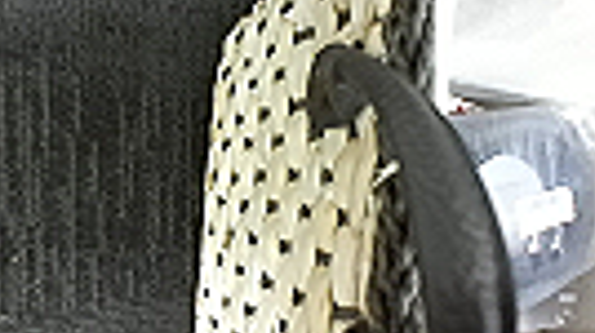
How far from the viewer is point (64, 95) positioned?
0.258 metres

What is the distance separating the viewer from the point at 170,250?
295 millimetres

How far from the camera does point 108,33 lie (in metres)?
0.267

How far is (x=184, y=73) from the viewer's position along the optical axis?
0.291m

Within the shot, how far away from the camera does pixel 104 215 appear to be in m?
0.273

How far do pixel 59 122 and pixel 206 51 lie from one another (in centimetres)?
10.8

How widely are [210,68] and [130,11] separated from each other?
6.3cm

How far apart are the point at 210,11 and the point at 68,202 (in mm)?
165

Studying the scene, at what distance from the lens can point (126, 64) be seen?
0.897 feet

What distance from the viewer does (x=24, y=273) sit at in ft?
0.836

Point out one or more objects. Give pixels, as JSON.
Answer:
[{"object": "cream-white woven basket", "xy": [281, 206]}]

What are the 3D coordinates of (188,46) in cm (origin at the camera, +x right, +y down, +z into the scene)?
(-7.8, -8.7, 29.1)

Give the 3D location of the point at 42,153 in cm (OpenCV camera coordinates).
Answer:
(-15.9, -0.8, 25.5)

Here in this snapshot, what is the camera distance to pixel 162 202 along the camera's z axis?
29.0 centimetres
